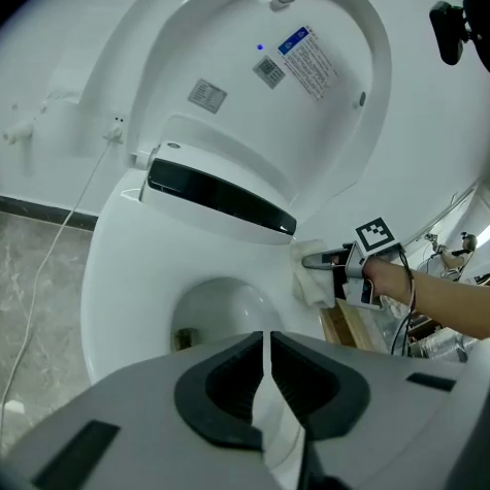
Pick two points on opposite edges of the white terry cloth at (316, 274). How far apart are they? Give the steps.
Real span ≈ 8.4 cm
Edges: (293, 276), (332, 273)
Span in pixels = √((332 − 293)² + (276 − 273)²) = 39 px
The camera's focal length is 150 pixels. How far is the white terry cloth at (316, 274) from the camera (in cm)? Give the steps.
Distance from the camera = focal length × real span ÷ span in pixels = 150 × 8.4 ÷ 39 = 32.3 cm
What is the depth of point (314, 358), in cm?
6.9
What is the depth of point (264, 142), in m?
0.249
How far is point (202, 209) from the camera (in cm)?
20.4
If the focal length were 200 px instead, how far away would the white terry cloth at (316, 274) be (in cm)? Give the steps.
Distance from the camera = focal length × real span ÷ span in pixels = 200 × 8.4 ÷ 39 = 43.1 cm
